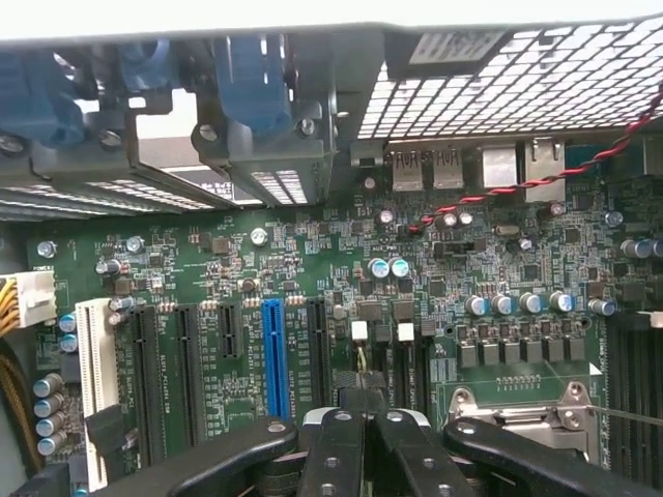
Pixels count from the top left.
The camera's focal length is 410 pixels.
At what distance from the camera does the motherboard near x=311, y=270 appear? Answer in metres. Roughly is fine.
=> 0.20 metres
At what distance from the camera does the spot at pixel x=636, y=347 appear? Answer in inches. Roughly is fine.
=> 8 inches
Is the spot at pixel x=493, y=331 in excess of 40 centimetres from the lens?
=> no
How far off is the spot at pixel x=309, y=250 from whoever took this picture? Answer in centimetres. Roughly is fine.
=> 19 centimetres
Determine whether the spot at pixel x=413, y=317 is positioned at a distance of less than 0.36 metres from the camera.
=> yes
